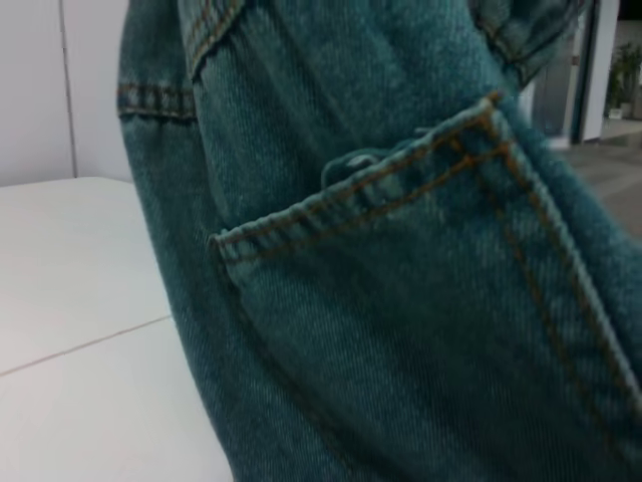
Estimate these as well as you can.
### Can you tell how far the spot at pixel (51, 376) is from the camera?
39 cm.

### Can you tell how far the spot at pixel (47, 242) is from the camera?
67 cm.

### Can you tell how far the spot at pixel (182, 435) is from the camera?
33 cm.

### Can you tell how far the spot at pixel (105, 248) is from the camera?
66 cm.

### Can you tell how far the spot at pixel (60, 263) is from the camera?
60 cm.

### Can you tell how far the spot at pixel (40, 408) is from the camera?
35 cm.

